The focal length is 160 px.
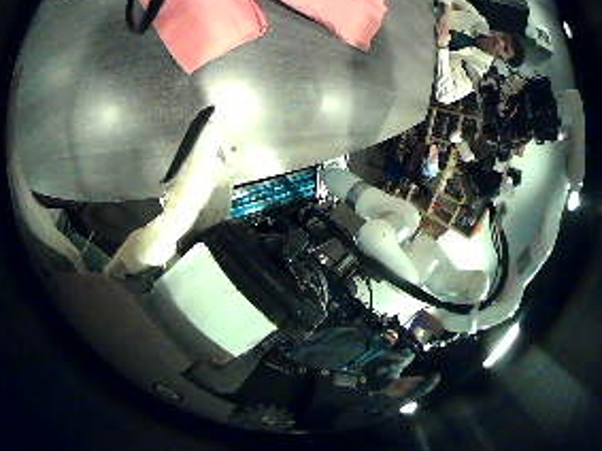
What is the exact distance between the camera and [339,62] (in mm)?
216

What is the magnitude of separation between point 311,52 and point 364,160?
176.4 cm

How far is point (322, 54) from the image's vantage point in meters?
0.189

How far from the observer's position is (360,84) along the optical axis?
0.911 ft

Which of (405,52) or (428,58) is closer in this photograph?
(405,52)

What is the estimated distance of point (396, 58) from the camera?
0.869 ft

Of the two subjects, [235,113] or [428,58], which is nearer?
[235,113]

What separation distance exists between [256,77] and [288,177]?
32.5 cm

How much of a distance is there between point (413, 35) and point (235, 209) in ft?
2.990

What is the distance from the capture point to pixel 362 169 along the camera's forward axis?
1.810m

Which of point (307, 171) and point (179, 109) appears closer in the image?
point (179, 109)

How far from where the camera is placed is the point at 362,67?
0.805ft

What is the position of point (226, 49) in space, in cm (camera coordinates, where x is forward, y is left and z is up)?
(12.5, 12.1, 24.4)

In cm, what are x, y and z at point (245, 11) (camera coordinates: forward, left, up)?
(8.0, 9.1, 29.5)

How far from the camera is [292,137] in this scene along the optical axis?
11.69 inches

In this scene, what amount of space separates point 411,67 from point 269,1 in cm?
58.1

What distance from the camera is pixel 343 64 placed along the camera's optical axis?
22.3 cm
